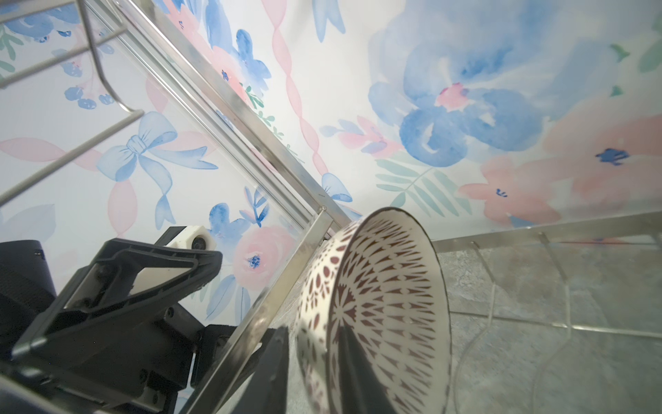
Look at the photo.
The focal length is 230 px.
Is the white bowl seen at (350, 295) left or right of the robot hand?
Answer: right
Along the line the hand is pointing, how far ahead of the fingertips does the white bowl seen at (350, 295) lie? Give it in millimeters. Just the number.
Answer: 31
